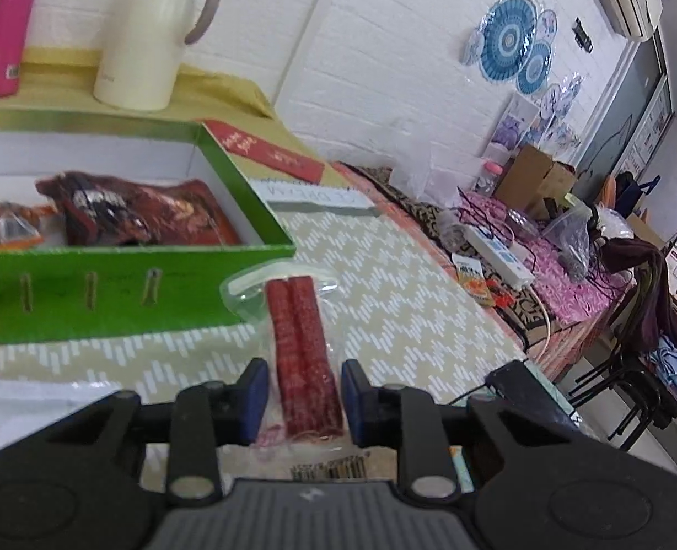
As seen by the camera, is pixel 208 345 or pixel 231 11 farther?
pixel 231 11

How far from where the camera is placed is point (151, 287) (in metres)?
0.21

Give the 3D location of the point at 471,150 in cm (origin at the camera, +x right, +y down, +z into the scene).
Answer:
(45.3, -41.9, 129.7)

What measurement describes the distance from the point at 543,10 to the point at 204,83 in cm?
112.7

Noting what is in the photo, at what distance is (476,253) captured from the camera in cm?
87.7

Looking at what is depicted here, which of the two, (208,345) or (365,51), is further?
(365,51)

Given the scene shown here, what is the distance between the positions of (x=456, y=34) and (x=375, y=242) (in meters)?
0.79

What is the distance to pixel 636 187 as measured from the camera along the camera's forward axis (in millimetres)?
2301

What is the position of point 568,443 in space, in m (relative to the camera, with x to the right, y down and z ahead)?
(0.049, 0.035, 0.071)

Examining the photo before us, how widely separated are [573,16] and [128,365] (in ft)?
5.53

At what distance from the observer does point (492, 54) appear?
1.04 m

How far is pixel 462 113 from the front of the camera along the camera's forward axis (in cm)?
114.3

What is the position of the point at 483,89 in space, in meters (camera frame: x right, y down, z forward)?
(0.454, -0.570, 1.123)

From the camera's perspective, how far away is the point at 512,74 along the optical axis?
114.8 cm

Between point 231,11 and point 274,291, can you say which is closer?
point 274,291

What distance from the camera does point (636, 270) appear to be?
136.2 cm

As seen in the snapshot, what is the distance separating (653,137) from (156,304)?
3737 mm

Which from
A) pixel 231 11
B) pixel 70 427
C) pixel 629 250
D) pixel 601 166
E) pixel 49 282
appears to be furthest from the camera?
pixel 601 166

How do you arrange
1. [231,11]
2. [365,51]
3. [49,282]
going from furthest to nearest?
[365,51] → [231,11] → [49,282]

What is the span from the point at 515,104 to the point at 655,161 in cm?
256.2

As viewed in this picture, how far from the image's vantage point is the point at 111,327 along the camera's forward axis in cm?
21.3

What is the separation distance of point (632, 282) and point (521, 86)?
114.9 centimetres

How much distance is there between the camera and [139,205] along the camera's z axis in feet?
0.86
